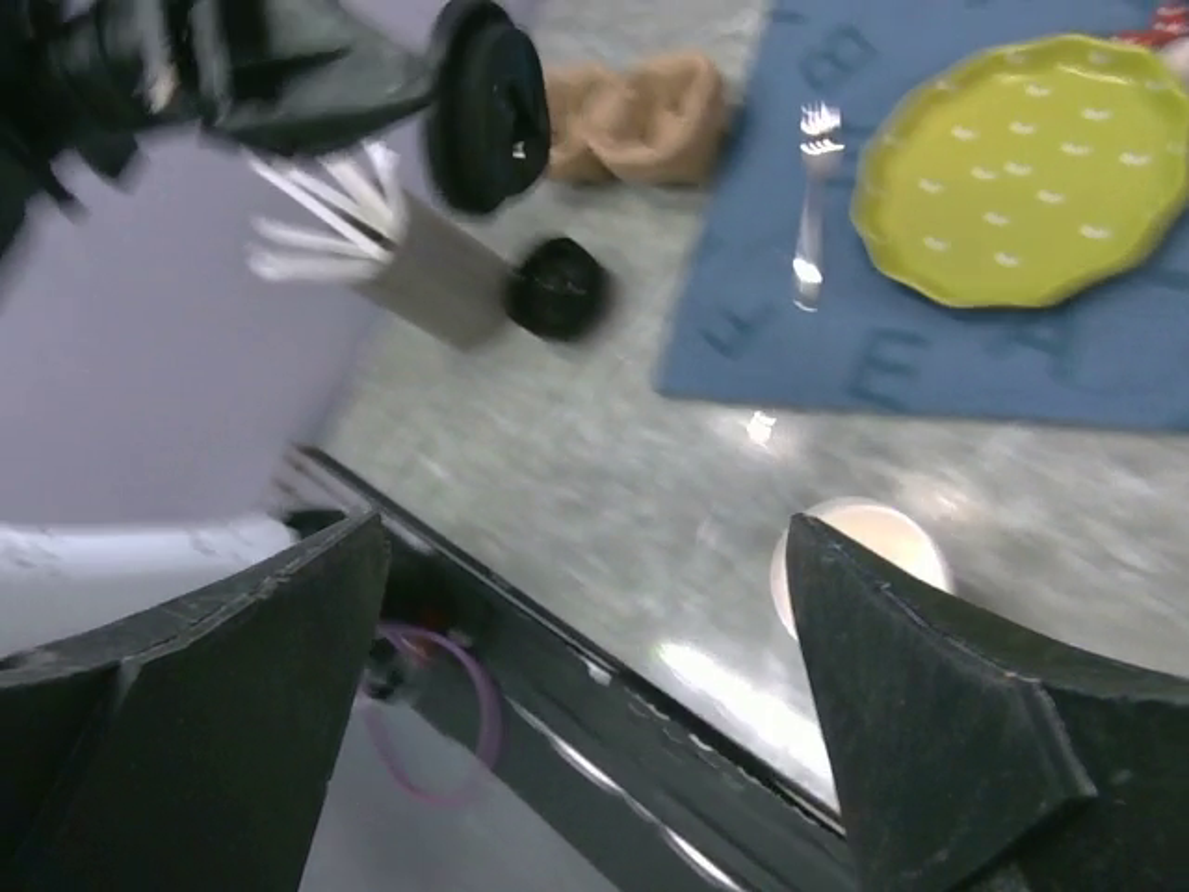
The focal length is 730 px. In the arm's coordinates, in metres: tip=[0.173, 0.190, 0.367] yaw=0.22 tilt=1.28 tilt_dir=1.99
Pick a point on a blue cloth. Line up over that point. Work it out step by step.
Blue cloth: pixel (1100, 361)
Where the gripper would land: (947, 645)
Offset right in the image ≈ 0.106 m
Offset up in the image ≈ 0.155 m
Image right, in the arm's axes = (cos(yaw), sin(yaw)) = (cos(0.22), sin(0.22)) = (0.976, 0.218)
Image up, in the arm's axes = (-sin(yaw), cos(yaw)) = (-0.218, 0.976)
Move = offset right × image right + offset up × image up = 0.106 × (0.976, 0.218) + 0.155 × (-0.218, 0.976) = (0.070, 0.174) m
Goal = tip + move = (0.173, 0.190) + (0.070, 0.174) = (0.243, 0.364) m
Length of the move = √(0.070² + 0.174²) = 0.188 m
Lined up to begin with (within 0.02 m)? 0.188 ≥ 0.02, so no
